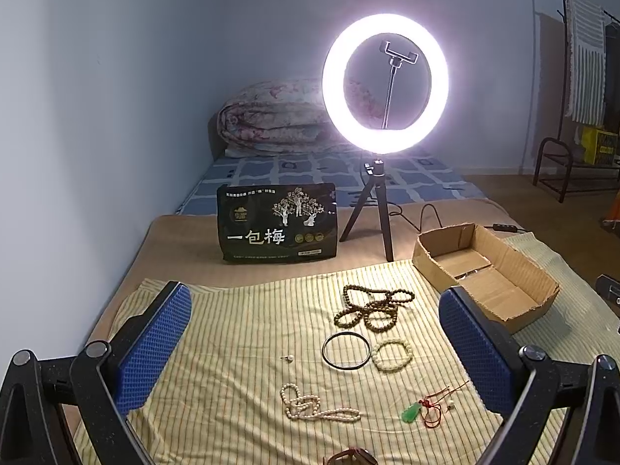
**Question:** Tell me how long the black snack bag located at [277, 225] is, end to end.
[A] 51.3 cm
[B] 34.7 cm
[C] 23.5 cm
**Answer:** [C]

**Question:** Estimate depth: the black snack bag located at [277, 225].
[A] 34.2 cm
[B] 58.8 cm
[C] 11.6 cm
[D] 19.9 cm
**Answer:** [B]

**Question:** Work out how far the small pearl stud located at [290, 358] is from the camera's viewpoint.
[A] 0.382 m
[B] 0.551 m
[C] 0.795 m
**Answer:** [A]

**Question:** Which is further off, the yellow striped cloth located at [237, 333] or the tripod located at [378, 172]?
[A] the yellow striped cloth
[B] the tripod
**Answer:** [B]

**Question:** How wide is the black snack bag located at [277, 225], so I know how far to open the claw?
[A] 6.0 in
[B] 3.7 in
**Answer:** [A]

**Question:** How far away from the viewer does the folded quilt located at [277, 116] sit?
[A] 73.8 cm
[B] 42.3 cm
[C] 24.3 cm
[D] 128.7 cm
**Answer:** [D]

